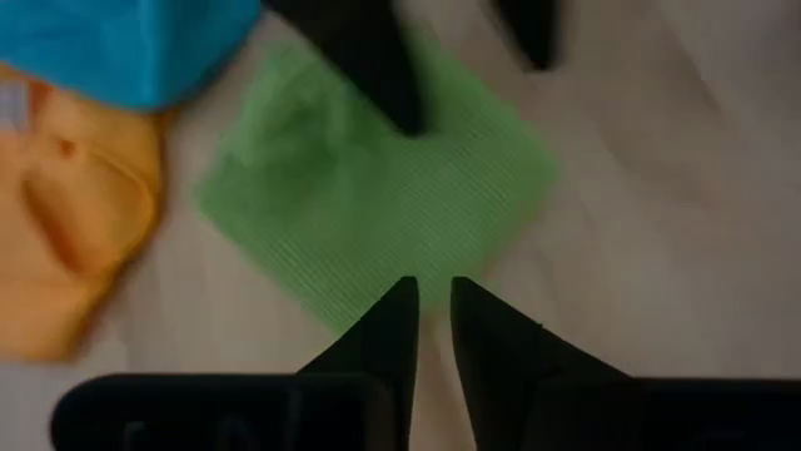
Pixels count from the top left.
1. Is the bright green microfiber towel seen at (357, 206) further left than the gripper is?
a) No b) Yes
b
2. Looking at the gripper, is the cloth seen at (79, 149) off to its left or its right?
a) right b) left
b
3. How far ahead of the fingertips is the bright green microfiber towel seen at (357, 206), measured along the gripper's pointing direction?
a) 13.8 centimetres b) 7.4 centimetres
b
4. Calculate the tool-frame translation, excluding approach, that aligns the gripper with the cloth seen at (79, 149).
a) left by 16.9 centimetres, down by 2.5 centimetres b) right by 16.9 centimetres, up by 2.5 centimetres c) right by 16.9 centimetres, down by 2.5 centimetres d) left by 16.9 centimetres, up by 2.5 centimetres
d
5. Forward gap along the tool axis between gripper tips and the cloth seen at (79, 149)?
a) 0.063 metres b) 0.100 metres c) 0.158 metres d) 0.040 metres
b
